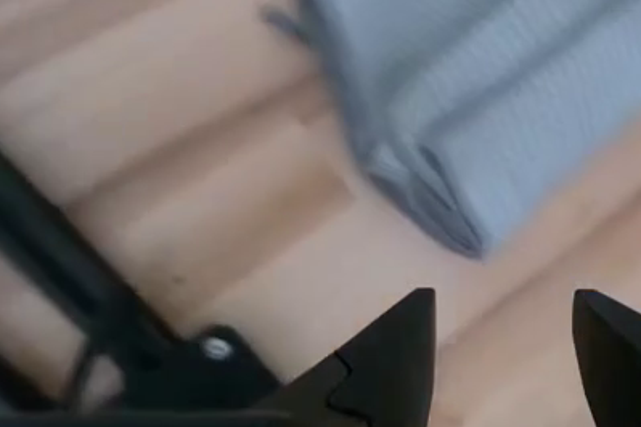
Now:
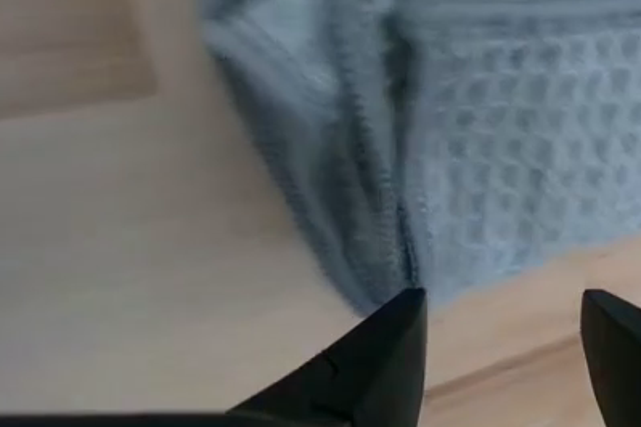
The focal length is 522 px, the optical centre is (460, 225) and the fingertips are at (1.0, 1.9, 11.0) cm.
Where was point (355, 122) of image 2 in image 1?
[423, 181]
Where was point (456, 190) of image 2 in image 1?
[478, 187]
